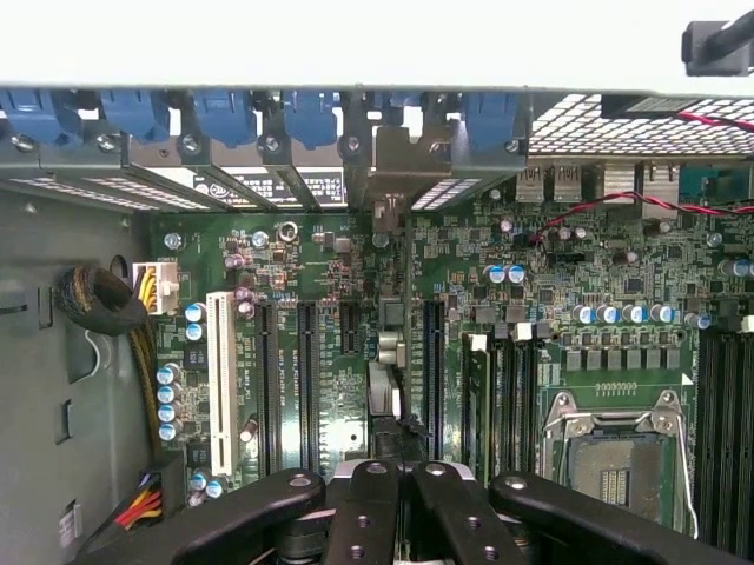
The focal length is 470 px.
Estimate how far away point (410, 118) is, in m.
0.11
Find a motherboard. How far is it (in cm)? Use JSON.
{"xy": [537, 344], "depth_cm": 22.1}
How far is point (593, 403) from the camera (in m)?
0.24
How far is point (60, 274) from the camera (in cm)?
16.6
